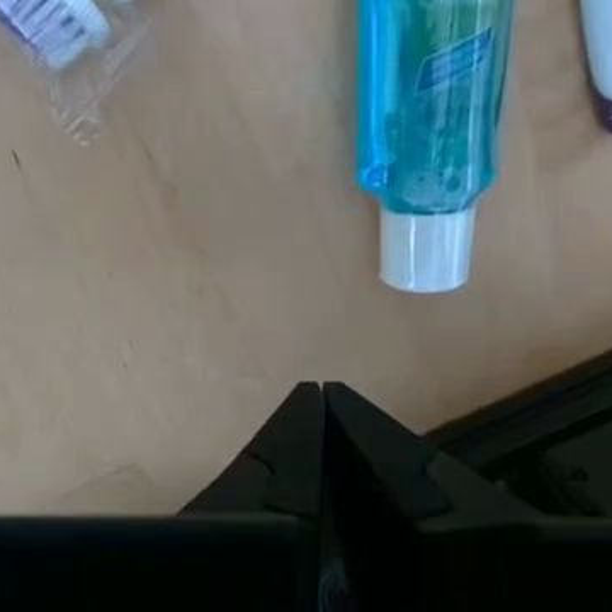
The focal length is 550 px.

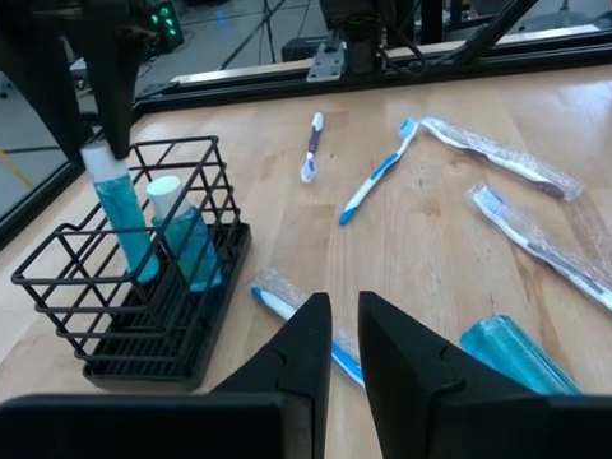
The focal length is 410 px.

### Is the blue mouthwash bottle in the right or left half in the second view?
left

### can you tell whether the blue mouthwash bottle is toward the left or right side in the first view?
right

